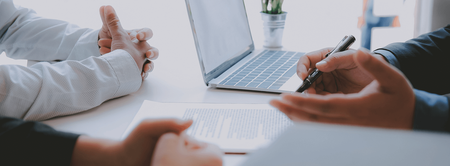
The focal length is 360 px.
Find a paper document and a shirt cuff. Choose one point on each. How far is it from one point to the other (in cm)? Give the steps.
Paper document: at (221, 123), depth ≈ 51.8 cm
Shirt cuff: at (124, 71), depth ≈ 64.5 cm
Difference in the image plane ≈ 19.3 cm
Depth difference = 64.5 - 51.8 = 12.7 cm
Distance = √(difference in the image plane² + depth difference²) = √(19.3² + 12.7²) = 23.1 cm
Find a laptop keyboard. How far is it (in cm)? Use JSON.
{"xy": [265, 70], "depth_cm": 76.0}
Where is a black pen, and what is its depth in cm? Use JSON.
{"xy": [316, 71], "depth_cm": 57.7}
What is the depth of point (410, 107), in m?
0.406
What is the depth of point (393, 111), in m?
0.399
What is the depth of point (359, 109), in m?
0.389
